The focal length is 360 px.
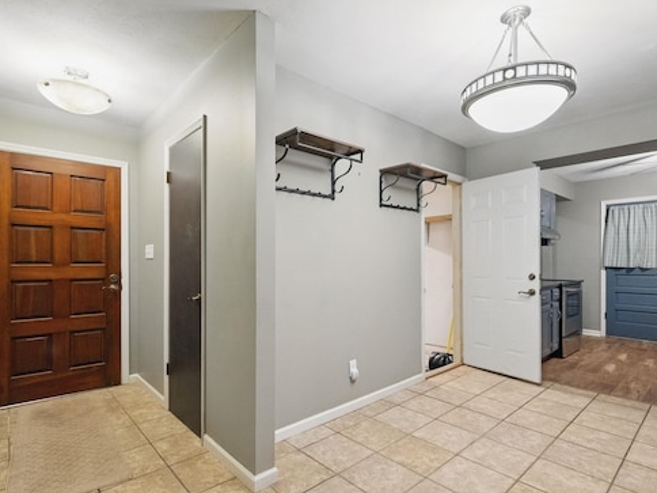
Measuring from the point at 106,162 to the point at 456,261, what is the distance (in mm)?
3798

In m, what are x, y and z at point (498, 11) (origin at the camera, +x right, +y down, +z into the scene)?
(0.90, -1.24, 2.00)

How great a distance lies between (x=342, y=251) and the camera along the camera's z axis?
9.29 ft

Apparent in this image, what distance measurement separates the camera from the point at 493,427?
258 cm

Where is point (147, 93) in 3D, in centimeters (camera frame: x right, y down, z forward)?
(-144, -120, 285)

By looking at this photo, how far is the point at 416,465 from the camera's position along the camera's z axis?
2.08 metres

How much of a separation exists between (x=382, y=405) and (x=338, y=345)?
689 millimetres

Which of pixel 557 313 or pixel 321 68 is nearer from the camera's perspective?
pixel 321 68

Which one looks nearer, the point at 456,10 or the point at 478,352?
the point at 456,10

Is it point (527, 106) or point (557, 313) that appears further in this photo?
point (557, 313)

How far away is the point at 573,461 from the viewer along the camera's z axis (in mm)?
2150

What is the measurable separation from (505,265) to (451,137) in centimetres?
146

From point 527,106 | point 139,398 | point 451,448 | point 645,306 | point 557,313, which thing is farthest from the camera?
point 645,306

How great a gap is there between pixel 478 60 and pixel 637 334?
5483mm

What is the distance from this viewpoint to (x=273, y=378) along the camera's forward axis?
193 centimetres

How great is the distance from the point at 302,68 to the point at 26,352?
3.16 metres

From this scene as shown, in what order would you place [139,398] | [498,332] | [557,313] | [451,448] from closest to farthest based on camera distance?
[451,448] → [139,398] → [498,332] → [557,313]

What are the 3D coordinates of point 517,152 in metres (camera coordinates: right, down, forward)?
(1.97, -0.97, 3.89)

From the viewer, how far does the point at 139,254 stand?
3483mm

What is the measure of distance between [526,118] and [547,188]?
415 centimetres

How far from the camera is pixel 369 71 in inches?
103

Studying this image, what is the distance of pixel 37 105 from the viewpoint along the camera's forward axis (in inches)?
119

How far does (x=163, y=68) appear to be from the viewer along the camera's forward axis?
98.6 inches
